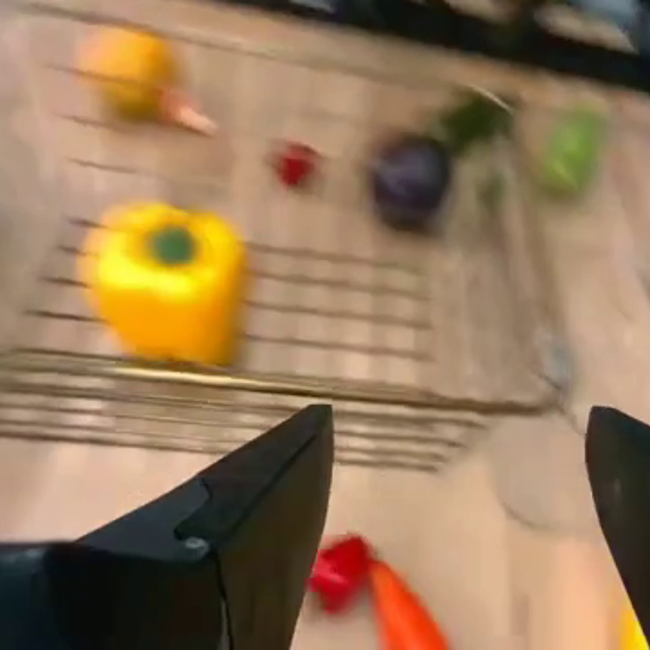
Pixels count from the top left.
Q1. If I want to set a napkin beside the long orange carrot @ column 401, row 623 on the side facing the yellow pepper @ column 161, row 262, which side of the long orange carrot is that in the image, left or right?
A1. Left.

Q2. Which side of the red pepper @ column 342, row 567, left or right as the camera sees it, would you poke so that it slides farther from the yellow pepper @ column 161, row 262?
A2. Left.

